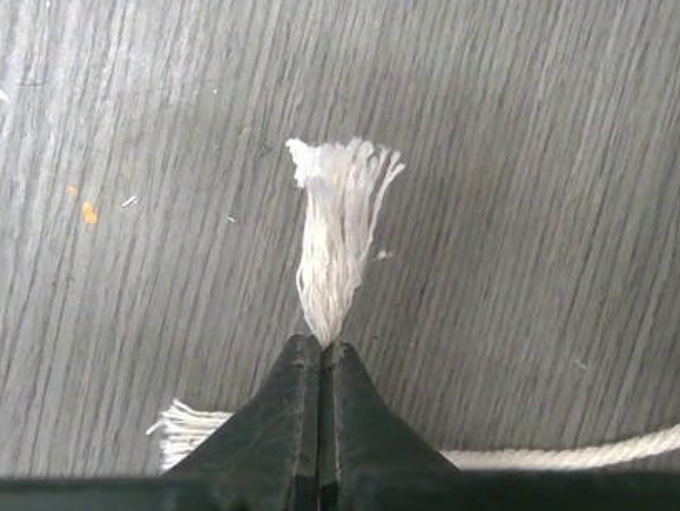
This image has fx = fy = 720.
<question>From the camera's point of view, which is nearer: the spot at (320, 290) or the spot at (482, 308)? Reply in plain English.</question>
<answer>The spot at (320, 290), it seems.</answer>
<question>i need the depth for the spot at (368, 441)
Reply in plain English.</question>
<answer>I'd say 9.1 centimeters.</answer>
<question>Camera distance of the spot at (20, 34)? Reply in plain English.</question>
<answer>Estimated at 14.4 centimeters.</answer>
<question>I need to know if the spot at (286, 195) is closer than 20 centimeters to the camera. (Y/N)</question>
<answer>Y</answer>
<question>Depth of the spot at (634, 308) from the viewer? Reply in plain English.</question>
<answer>Around 17.2 centimeters.</answer>
